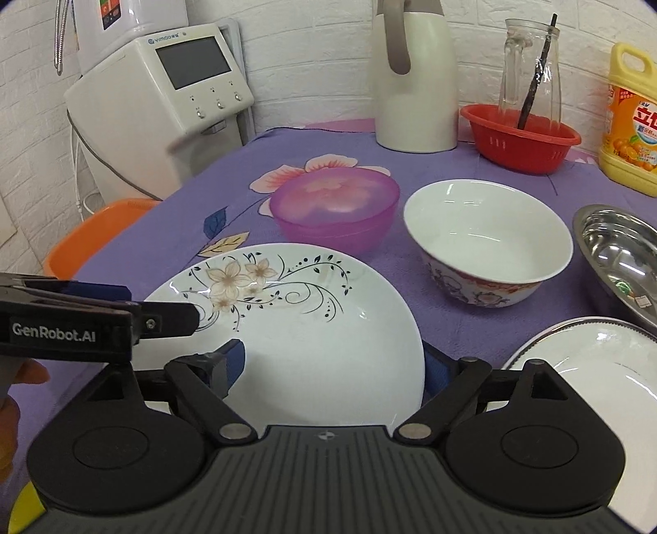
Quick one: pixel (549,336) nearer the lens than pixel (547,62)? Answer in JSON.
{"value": true}
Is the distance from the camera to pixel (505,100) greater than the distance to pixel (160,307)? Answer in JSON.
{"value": true}
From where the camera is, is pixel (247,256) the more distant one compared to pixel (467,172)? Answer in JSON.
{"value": false}
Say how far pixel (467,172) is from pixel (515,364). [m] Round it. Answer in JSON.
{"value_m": 0.29}
